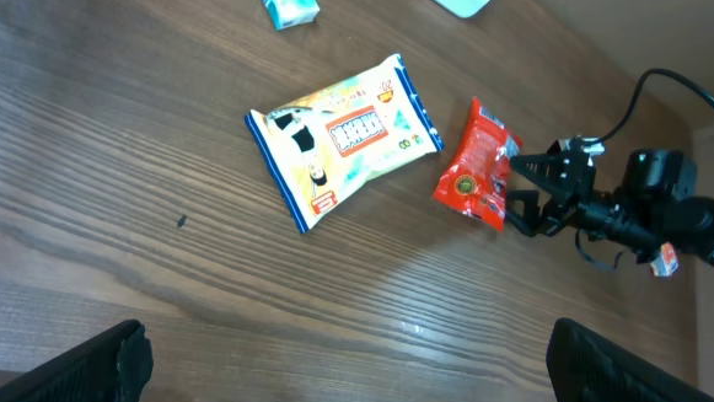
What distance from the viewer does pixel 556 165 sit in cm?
47.9

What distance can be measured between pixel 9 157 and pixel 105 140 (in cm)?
7.0

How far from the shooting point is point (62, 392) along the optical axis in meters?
0.07

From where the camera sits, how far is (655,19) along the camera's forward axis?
0.72 meters

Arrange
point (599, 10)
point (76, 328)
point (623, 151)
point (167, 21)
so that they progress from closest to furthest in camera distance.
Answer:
1. point (76, 328)
2. point (167, 21)
3. point (599, 10)
4. point (623, 151)

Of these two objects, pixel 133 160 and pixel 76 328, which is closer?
pixel 76 328

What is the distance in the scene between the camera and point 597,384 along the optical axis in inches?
3.09

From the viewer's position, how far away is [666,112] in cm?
89.4

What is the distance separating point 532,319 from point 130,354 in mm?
606

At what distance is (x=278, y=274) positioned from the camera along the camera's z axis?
0.41 m

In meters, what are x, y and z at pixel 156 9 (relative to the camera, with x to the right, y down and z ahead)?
(-0.200, -0.192, 0.391)

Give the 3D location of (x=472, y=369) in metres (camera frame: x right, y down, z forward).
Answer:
(0.150, 0.219, 0.521)

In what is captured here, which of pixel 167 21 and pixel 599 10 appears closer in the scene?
pixel 167 21

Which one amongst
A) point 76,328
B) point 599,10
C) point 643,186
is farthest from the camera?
point 599,10

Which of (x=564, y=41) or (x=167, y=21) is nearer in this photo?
(x=167, y=21)

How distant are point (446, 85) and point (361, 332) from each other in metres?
0.36

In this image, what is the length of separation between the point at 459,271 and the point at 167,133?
38.7cm

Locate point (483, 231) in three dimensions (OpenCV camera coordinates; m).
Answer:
(0.178, 0.043, 0.566)

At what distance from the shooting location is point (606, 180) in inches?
29.01

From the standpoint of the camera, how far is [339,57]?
491 mm

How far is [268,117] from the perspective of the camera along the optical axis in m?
0.41

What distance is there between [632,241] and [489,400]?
0.27 metres

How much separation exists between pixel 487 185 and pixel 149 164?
0.41 meters
